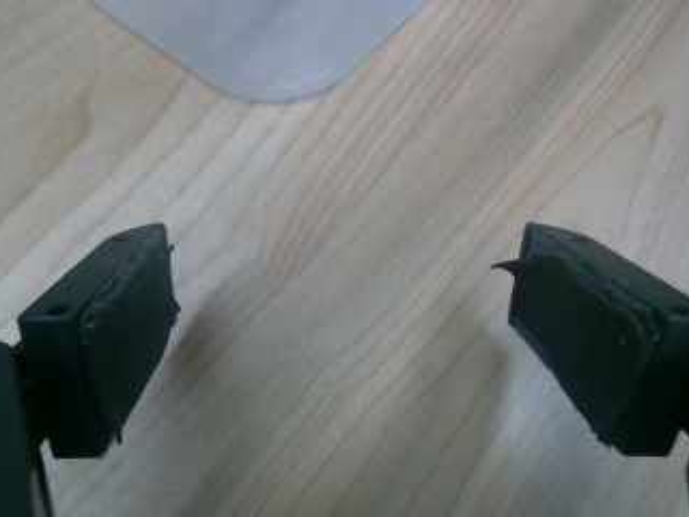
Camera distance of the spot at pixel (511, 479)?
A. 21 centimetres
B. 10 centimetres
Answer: B.
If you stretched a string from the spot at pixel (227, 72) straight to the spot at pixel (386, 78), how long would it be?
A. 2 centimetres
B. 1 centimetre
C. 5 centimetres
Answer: C.
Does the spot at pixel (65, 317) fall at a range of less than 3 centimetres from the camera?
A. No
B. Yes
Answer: A.
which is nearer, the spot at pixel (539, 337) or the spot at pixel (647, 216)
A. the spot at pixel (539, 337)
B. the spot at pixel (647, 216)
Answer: A.
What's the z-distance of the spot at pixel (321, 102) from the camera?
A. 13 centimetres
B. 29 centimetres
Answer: A.
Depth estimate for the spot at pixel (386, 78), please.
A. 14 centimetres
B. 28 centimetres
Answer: A.
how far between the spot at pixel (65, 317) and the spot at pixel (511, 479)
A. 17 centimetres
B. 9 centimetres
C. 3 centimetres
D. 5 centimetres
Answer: B.
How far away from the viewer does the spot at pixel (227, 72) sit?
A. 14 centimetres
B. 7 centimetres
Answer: A.
